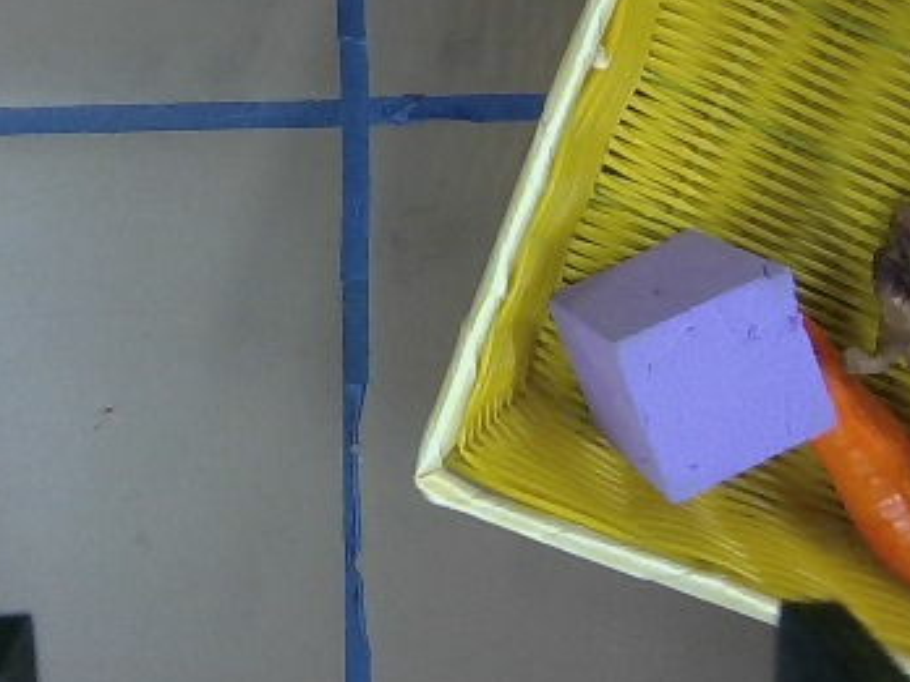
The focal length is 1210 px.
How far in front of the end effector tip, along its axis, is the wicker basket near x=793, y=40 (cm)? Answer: ~28.2 centimeters
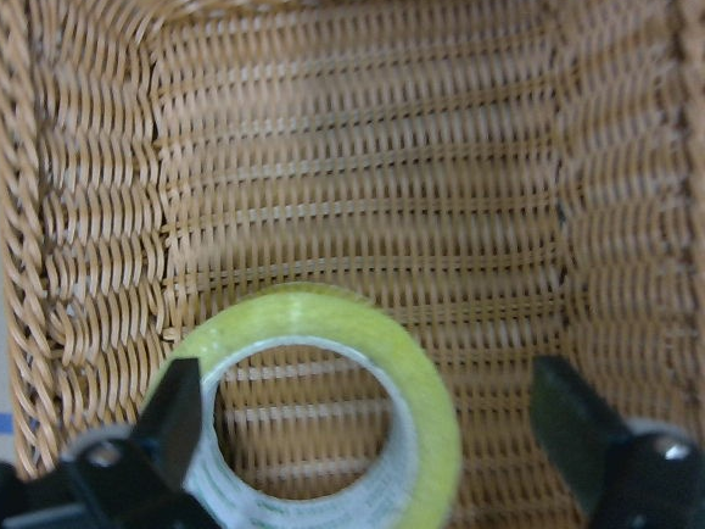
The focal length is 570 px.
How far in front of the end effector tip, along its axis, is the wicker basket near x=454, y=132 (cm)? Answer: ~10.5 centimeters
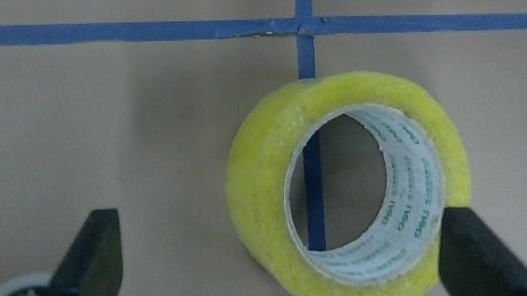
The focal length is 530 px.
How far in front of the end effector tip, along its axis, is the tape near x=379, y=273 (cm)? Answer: ~7.8 centimeters
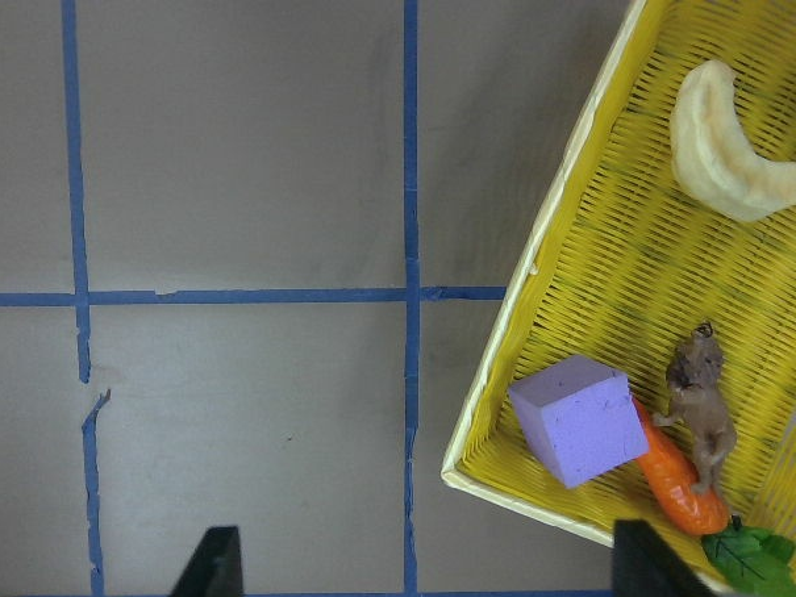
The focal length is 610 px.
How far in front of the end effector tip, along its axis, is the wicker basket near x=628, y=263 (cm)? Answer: ~29.4 centimeters
